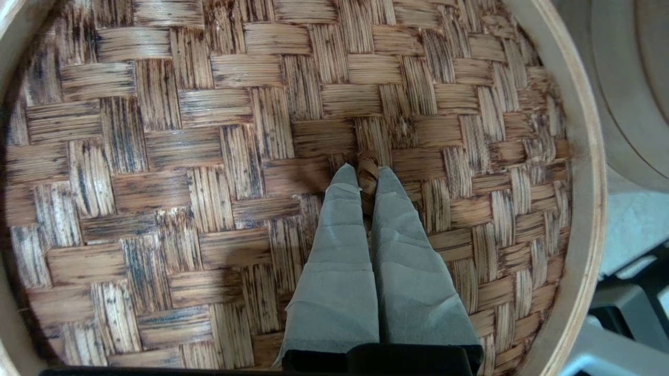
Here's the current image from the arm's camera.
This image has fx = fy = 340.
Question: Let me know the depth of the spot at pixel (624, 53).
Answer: 252mm

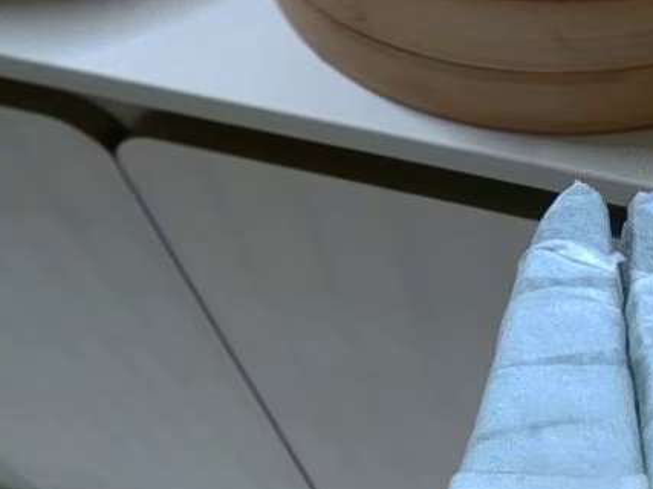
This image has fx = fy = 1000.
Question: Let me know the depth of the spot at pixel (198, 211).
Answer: 492mm

